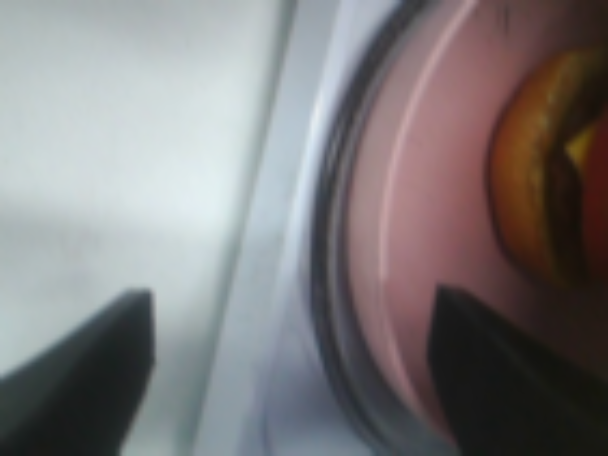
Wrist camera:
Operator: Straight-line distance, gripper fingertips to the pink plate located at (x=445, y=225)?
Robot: 109 millimetres.
